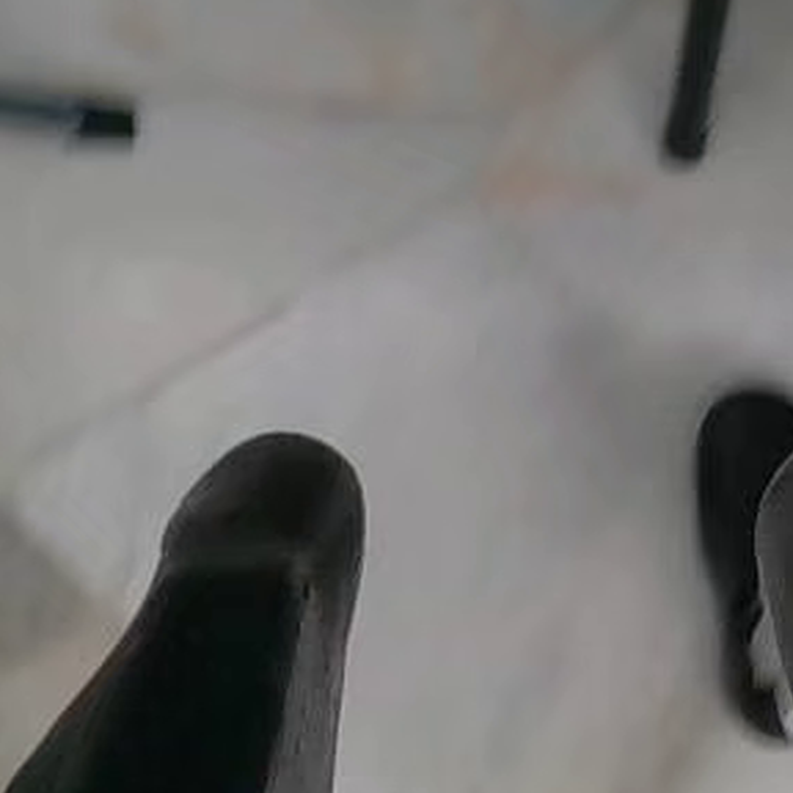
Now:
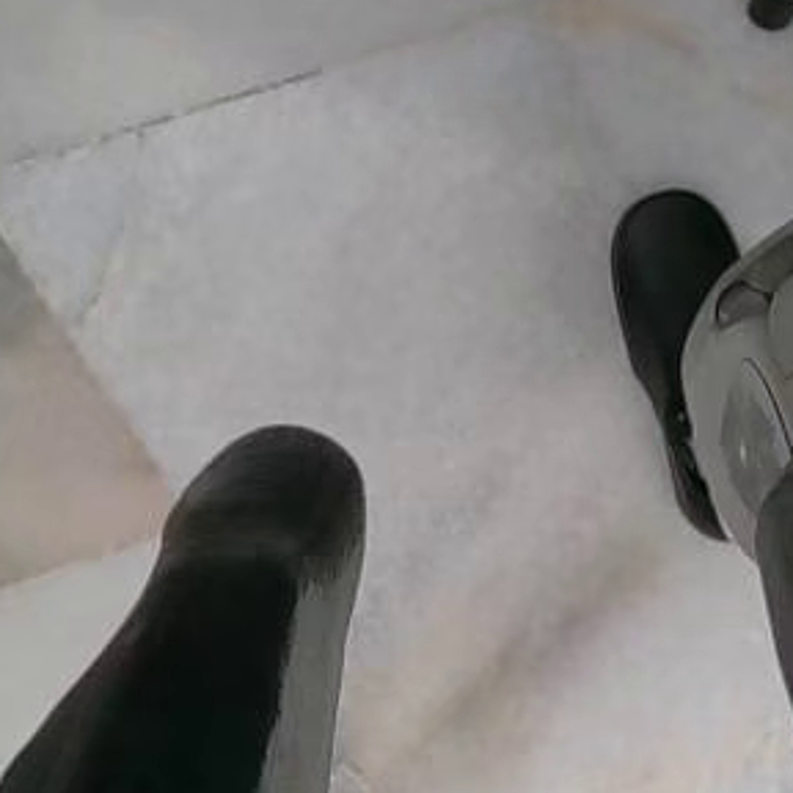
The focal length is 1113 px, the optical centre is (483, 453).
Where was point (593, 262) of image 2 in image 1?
[597, 414]
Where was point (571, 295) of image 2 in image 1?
[580, 451]
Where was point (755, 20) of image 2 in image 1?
[677, 152]
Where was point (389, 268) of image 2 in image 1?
[400, 470]
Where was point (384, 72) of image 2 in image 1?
[348, 291]
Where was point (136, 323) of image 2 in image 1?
hidden
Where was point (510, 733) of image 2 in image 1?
out of view
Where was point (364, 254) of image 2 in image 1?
[373, 463]
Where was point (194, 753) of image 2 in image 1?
on the gripper
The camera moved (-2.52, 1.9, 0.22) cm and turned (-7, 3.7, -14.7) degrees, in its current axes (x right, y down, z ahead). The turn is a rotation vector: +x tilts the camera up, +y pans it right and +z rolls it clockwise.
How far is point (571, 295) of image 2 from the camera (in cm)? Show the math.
Match in image 1: (580, 451)
Lens distortion: small
Corrected for the turn = (580, 451) rotated by (7, -3.7, 14.7) degrees = (524, 332)
Disparity in x = 524 - 571 = -47 px
Pixels from centre = 524 - 483 = 41 px
Depth = (focal length * move right - pixels from centre * move ahead) / disparity = (1113 * (-2.52) - 41 * 0.22) / (-47) = (-2804.76 - 9.02) / (-47) = -2813.78 / (-47) = 59.9 cm
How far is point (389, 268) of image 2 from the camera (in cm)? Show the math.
Match in image 1: (400, 470)
Lens distortion: small
Corrected for the turn = (400, 470) rotated by (7, -3.7, 14.7) degrees = (343, 303)
Disparity in x = 343 - 389 = -46 px
Pixels from centre = 343 - 483 = -140 px
Depth = (focal length * move right - pixels from centre * move ahead) / disparity = (1113 * (-2.52) - (-140) * 0.22) / (-46) = (-2804.76 - (-30.8)) / (-46) = -2773.96 / (-46) = 60.3 cm
